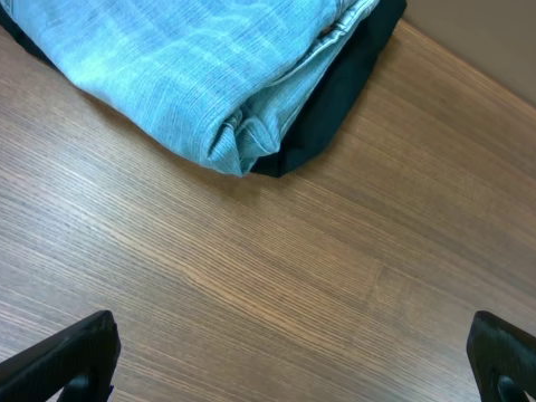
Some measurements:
the blue fabric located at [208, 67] horizontal offset from tool tip (mm): 61 to the left
the black garment located at [334, 95] horizontal offset from tool tip (mm): 36 to the right
hand-cam up/down offset from the gripper's centerline to the blue fabric (mm): 45 up
approach-axis distance from the jaw tips to the black garment located at [334, 95] (mm): 280
